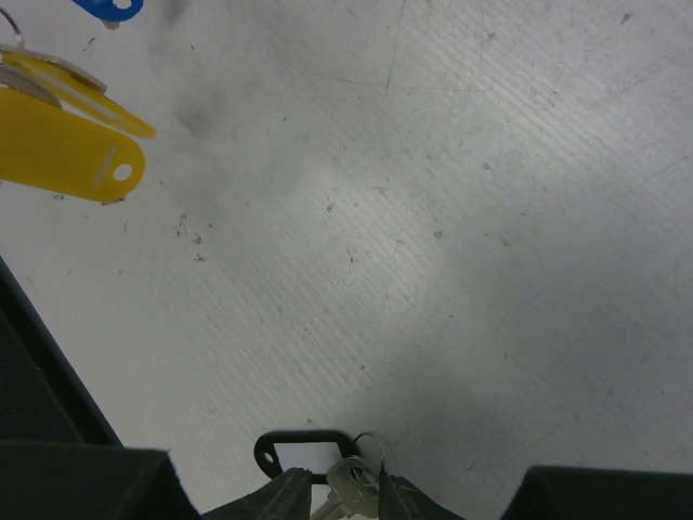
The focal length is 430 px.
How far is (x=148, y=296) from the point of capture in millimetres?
193

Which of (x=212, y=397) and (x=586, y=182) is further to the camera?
(x=212, y=397)

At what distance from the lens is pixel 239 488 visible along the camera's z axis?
0.616ft

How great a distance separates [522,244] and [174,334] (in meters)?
0.149

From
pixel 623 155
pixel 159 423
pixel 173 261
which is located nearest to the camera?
pixel 623 155

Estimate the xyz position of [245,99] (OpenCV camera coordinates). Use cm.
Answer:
(-3.6, -5.8, 15.5)

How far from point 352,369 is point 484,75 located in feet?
0.343

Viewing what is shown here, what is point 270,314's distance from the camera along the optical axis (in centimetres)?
16.5

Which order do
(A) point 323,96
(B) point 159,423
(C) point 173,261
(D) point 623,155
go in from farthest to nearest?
(B) point 159,423 > (C) point 173,261 > (A) point 323,96 > (D) point 623,155

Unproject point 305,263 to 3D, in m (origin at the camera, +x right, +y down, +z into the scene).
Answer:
(-0.014, 0.002, 0.155)

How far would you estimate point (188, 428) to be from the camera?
196 mm

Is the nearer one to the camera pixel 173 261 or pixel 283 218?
pixel 283 218

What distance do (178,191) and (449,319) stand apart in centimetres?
11.9

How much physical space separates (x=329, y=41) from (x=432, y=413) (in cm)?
12.7

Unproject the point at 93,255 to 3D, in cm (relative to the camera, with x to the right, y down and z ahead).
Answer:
(-12.1, -0.2, 20.5)

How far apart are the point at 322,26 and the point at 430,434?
14.1 cm

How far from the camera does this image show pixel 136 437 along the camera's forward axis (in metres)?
0.214

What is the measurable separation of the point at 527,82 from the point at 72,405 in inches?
10.43

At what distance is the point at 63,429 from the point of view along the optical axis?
0.239m

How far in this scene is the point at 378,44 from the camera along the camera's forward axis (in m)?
0.131

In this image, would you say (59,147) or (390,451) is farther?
(390,451)

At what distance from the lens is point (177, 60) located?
165 millimetres

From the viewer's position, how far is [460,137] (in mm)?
125
